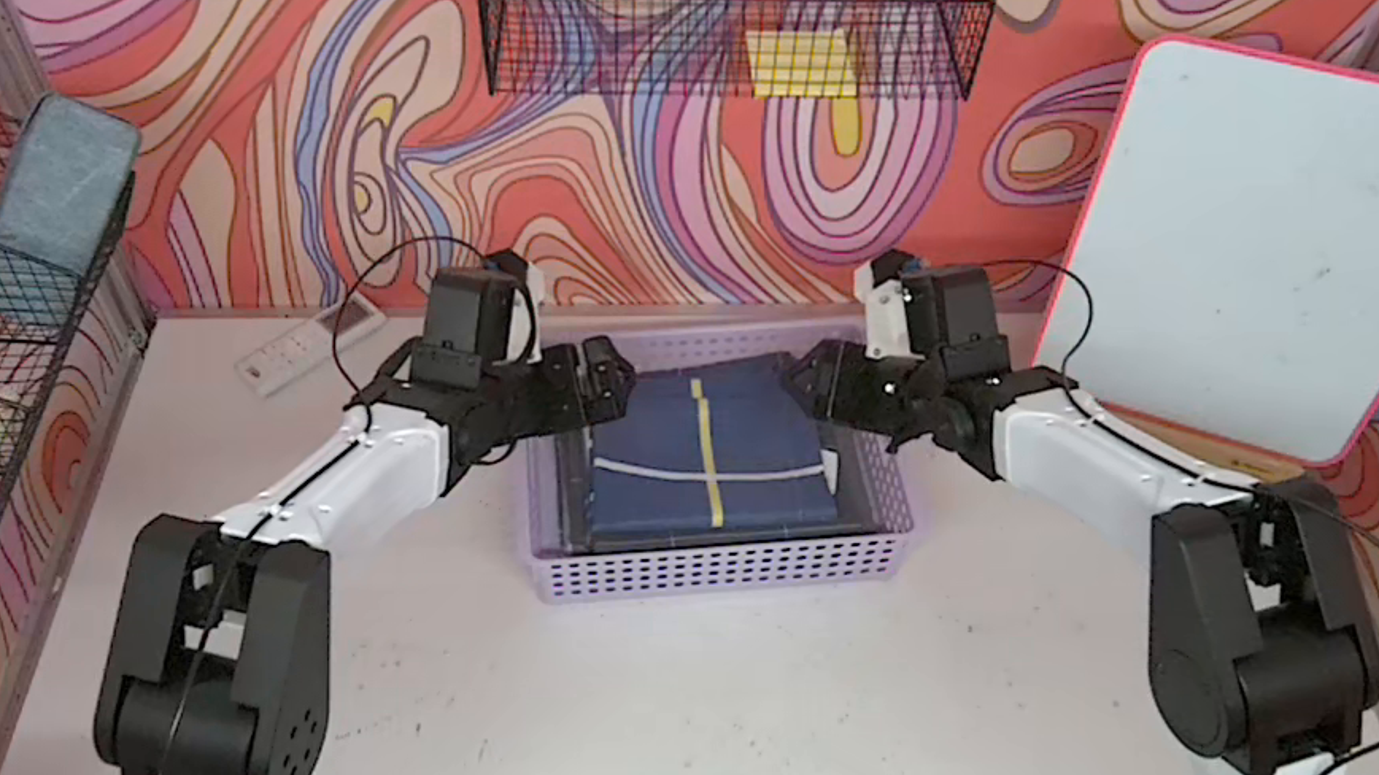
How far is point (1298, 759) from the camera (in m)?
0.59
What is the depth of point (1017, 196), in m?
1.16
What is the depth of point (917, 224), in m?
1.19
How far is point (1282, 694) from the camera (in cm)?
56.6
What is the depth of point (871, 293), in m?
0.95
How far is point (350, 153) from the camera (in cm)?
112.0
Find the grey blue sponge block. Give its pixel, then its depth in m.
(70, 170), 0.822 m
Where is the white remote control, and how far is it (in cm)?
(280, 362), 116.3 cm
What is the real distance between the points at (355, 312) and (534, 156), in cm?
25.9
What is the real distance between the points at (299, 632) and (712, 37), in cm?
69.6
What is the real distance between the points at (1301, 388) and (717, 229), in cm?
55.0
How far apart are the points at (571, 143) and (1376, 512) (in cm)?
81.7
